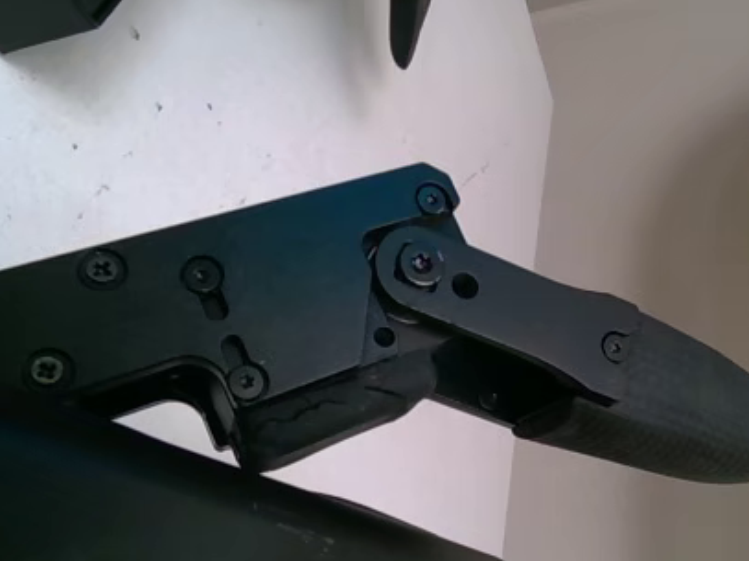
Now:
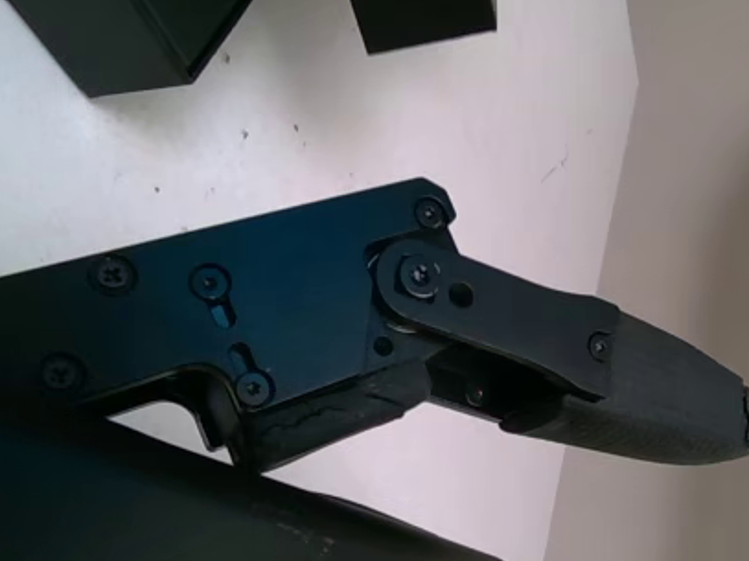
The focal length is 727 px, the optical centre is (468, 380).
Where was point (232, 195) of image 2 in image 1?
[150, 162]
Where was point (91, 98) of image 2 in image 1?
[1, 53]
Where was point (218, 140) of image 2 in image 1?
[132, 108]
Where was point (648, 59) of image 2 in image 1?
[565, 82]
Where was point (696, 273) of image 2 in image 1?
[625, 274]
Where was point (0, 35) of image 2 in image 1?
out of view
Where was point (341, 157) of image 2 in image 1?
[258, 138]
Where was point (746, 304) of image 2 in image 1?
[674, 299]
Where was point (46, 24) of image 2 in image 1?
out of view
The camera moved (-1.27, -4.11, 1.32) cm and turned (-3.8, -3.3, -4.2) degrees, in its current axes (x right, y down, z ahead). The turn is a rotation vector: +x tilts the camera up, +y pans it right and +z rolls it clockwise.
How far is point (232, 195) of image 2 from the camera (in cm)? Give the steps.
Match in image 1: (150, 162)
Lens distortion: small
Corrected for the turn = (150, 162) rotated by (3.8, 3.3, 4.2) degrees = (210, 93)
Disparity in y = 93 - 195 = -102 px
Pixels from centre = 93 - 380 = -287 px
Depth = (focal length * move down - pixels from centre * move ahead) / disparity = (727 * (-4.11) - (-287) * 1.32) / (-102) = (-2987.97 - (-378.84)) / (-102) = -2609.13 / (-102) = 25.6 cm
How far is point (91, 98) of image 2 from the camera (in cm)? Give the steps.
Match in image 1: (1, 53)
Lens distortion: small
Corrected for the turn = (1, 53) rotated by (3.8, 3.3, 4.2) degrees = (70, -27)
Disparity in y = -27 - 98 = -125 px
Pixels from centre = -27 - 380 = -407 px
Depth = (focal length * move down - pixels from centre * move ahead) / disparity = (727 * (-4.11) - (-407) * 1.32) / (-125) = (-2987.97 - (-537.24)) / (-125) = -2450.73 / (-125) = 19.6 cm
